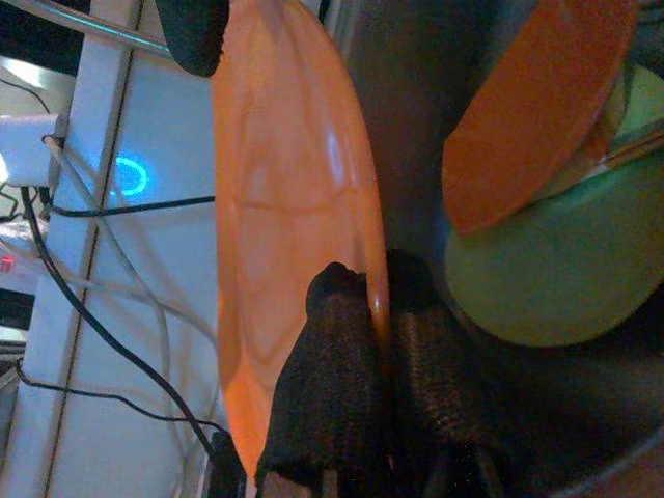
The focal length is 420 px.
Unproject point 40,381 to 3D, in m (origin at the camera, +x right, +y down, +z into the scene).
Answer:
(-0.295, 0.128, 0.416)

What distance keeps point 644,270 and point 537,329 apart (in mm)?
82

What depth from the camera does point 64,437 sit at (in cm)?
43.8

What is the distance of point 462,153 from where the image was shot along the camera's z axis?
1.257 feet

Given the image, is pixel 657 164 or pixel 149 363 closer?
pixel 657 164

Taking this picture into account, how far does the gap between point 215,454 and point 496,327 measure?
32.3 centimetres

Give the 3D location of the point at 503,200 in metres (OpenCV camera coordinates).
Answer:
(0.118, -0.036, 0.289)

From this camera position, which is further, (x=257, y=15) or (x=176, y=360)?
(x=176, y=360)

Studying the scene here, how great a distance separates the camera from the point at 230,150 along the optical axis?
0.226 metres

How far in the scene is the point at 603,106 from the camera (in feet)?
0.811

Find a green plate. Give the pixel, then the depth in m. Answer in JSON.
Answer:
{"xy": [560, 270], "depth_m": 0.292}

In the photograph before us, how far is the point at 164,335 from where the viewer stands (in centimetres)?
43.7

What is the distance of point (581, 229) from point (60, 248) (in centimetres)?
45.9

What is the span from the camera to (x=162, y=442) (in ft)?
1.513

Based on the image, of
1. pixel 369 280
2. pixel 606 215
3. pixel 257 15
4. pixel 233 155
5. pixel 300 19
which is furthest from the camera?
pixel 606 215

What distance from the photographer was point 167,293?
45.5cm

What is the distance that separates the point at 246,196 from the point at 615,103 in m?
0.232

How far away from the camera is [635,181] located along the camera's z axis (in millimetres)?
255
